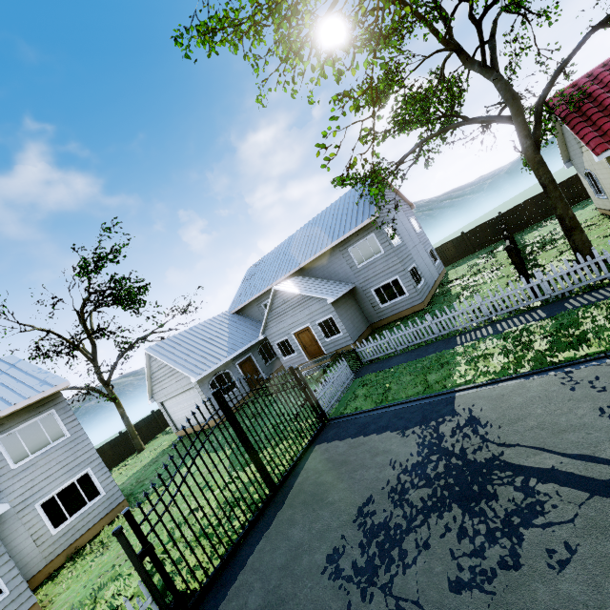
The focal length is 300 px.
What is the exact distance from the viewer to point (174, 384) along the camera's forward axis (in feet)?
66.8

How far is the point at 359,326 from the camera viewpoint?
19500mm

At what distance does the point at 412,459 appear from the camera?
7.09m

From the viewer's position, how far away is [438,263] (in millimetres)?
25516

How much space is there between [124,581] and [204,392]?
10.7m

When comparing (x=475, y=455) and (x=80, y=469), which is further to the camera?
(x=80, y=469)

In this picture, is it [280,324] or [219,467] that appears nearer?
[219,467]

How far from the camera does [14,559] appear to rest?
11.0m

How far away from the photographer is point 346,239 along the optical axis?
19578mm

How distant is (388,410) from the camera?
32.6 feet

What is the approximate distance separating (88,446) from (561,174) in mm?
80897

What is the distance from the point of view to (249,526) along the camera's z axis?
7883 millimetres

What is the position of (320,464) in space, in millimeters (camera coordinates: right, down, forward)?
(466, 4727, 9031)

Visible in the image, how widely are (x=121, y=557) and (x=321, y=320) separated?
13.5 m

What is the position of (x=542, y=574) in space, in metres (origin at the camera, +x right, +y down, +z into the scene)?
(3.00, 3.40, 3.85)

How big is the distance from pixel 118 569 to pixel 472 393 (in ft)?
38.2

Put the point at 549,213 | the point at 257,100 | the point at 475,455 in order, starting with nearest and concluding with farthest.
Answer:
the point at 475,455 < the point at 257,100 < the point at 549,213

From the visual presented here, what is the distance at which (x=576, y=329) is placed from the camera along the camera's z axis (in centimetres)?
811

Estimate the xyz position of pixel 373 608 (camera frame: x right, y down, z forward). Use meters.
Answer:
(1.02, 4.53, 4.55)

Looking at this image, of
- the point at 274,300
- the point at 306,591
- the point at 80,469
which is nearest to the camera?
the point at 306,591

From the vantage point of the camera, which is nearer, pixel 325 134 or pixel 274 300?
pixel 325 134

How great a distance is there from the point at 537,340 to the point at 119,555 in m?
14.7

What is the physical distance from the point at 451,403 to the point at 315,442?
4733mm
